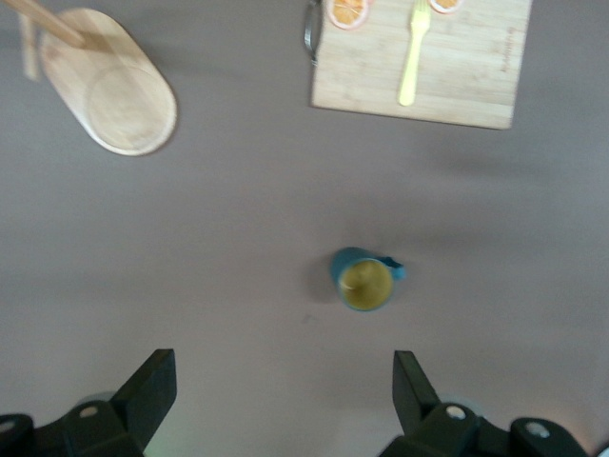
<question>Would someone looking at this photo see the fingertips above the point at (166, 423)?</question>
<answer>Yes.</answer>
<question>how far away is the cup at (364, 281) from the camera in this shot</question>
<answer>About 58.6 cm from the camera.</answer>
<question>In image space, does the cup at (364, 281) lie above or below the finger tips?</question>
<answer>The cup at (364, 281) appears above the finger tips in the image.</answer>
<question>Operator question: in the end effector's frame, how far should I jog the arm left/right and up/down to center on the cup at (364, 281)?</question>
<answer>Move 10.1 cm right and 5.2 cm down.</answer>
